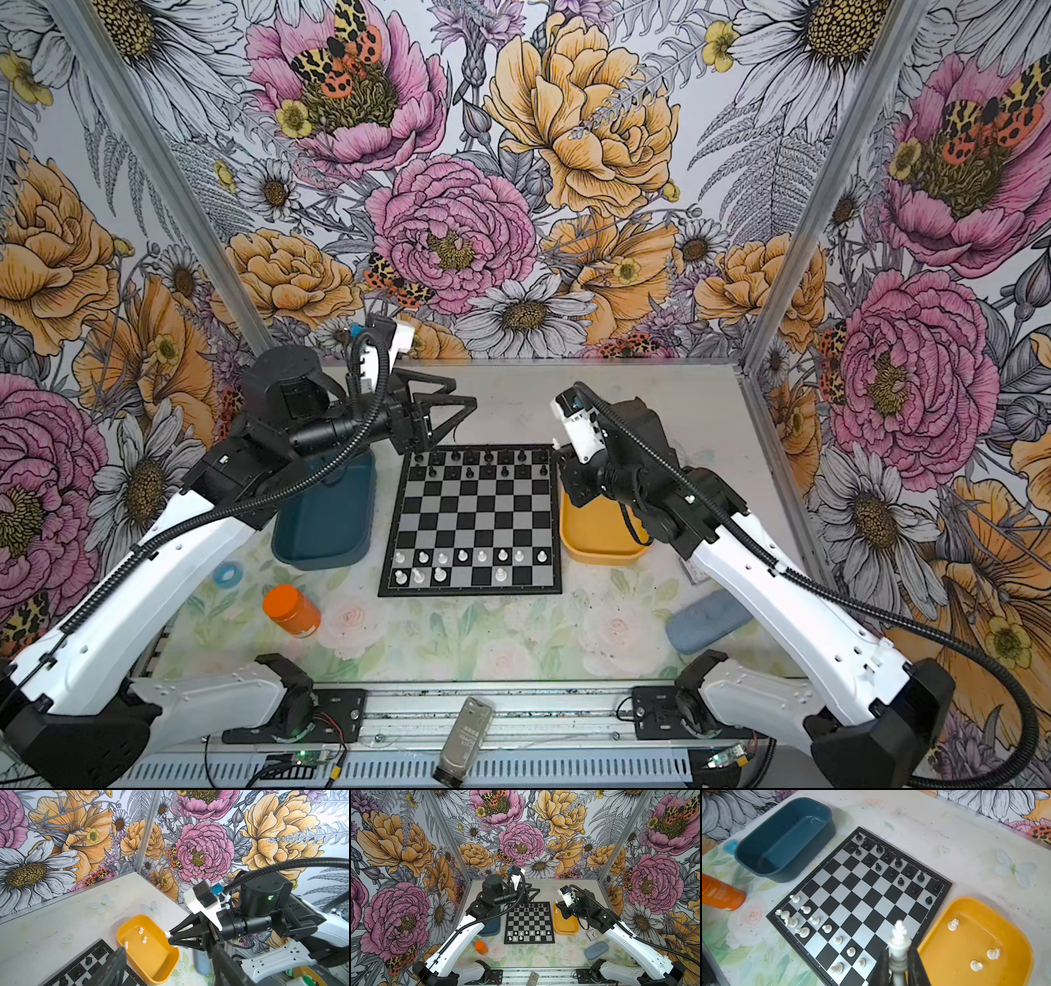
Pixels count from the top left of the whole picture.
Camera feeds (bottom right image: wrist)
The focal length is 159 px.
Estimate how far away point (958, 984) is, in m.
0.31
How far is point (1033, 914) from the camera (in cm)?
37.3
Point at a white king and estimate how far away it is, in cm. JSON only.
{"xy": [898, 937], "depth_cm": 8.4}
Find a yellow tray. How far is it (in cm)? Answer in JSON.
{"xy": [1015, 962], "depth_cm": 30.2}
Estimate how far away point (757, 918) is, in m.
0.39
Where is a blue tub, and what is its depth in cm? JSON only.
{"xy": [784, 834], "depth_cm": 50.3}
